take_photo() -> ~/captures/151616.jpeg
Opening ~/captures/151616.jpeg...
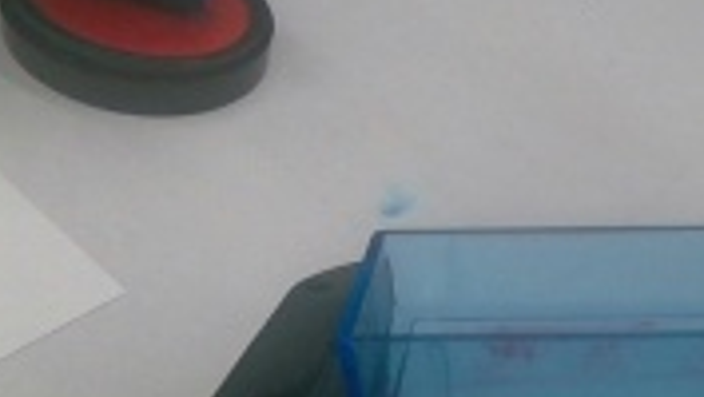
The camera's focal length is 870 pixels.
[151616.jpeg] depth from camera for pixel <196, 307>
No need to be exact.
20 cm
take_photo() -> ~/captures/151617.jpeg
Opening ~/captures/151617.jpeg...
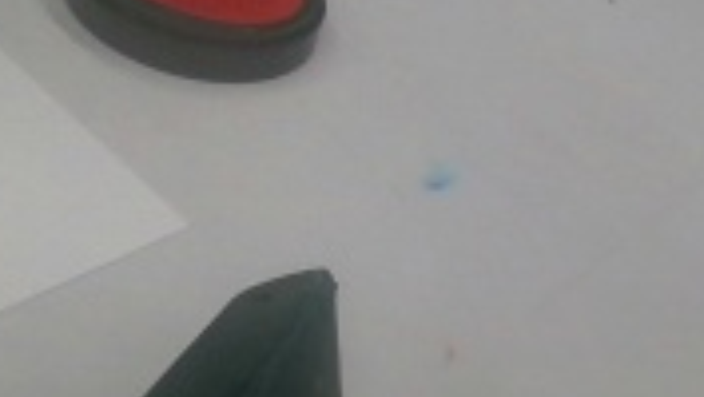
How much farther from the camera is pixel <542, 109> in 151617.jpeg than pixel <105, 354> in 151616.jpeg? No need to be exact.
9 cm
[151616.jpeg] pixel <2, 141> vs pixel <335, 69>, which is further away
Pixel <335, 69>
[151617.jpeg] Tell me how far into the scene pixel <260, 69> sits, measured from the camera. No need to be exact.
25 cm
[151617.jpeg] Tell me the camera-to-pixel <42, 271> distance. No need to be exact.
19 cm
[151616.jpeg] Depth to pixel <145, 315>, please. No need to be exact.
20 cm
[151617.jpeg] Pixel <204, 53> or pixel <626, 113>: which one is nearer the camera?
Pixel <204, 53>
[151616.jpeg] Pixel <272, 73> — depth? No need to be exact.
27 cm
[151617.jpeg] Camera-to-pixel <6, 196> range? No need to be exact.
20 cm
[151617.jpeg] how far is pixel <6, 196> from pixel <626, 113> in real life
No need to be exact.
19 cm
